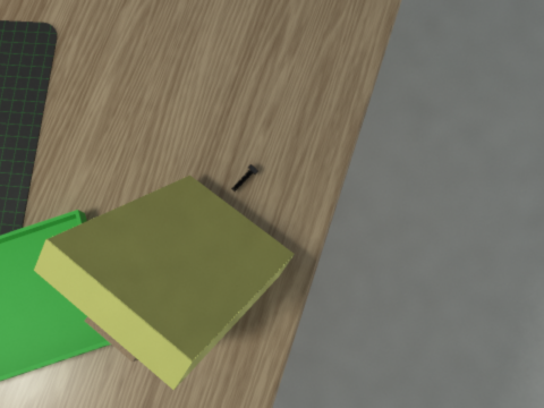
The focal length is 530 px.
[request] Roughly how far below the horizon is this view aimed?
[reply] 78 deg
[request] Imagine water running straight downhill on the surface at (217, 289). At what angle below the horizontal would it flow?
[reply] 55 deg
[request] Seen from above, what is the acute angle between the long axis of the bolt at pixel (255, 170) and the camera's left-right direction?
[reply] 47 deg
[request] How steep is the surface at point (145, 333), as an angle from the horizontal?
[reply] 34 deg
